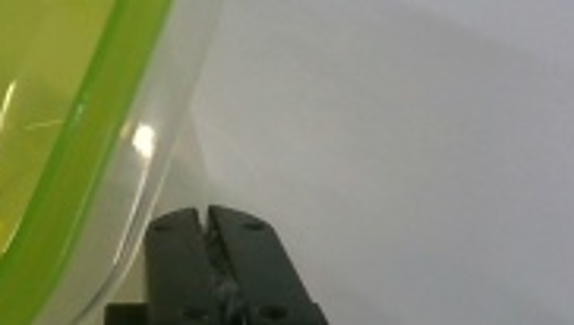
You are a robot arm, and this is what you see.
[request] What's the range from the camera to the spot at pixel 260,153?
[reply] 14.9 centimeters
[request] Could you estimate how far the spot at pixel 499,130 is from the camera?
[reply] 14.3 centimeters
[request] The spot at pixel 335,52 is how far from the camera?
[reply] 15.9 centimeters
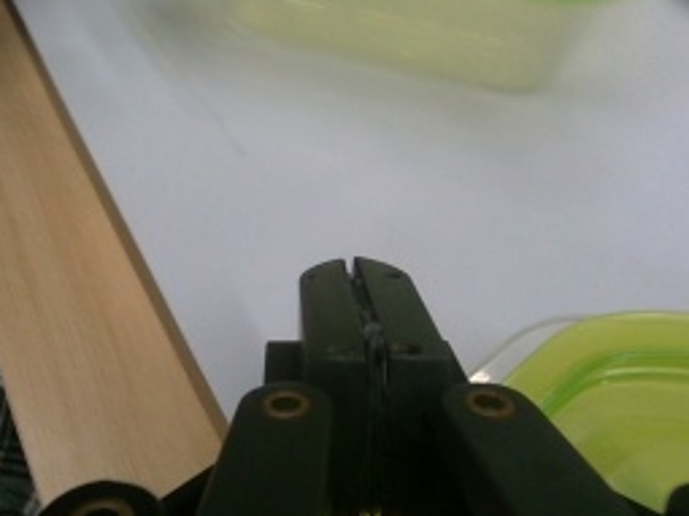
[request] What's the range from the camera to the spot at pixel 355,79?
[reply] 20.9 centimeters
[request] Could you estimate how far the spot at pixel 236,466 is from the camera?
[reply] 6.0 centimeters
[request] The spot at pixel 457,166 is how far from the camera?
[reply] 19.2 centimeters
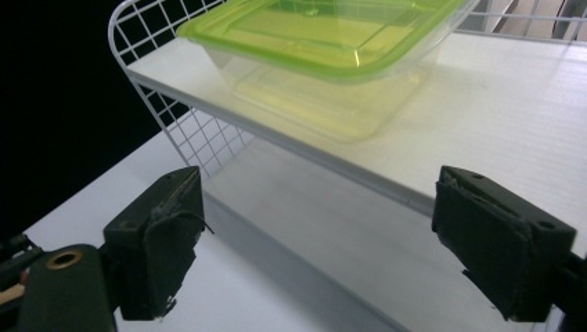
[request] What's the range from the camera to the spot at pixel 391,89?
[reply] 16.5 centimeters
[request] Could you estimate how far the spot at pixel 302,141 is from the camera?
[reply] 17.0 centimeters
[request] The spot at pixel 213,190 is how far from the camera?
[reply] 42.2 centimeters
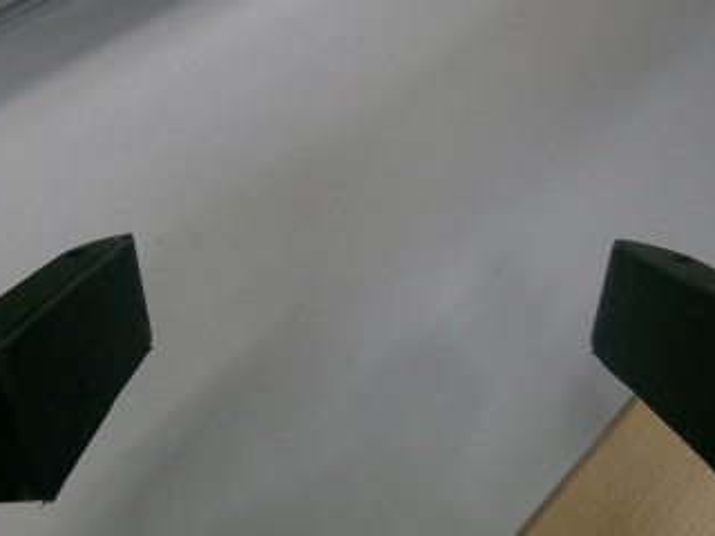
[request] What's the range from the camera to the spot at pixel 604,68?
[reply] 17.8 centimeters
[request] Could you estimate how far the spot at pixel 278,81 is from the camera?
[reply] 17.4 centimeters
[request] The spot at pixel 615,443 is how far from the camera?
[reply] 12.0 centimeters
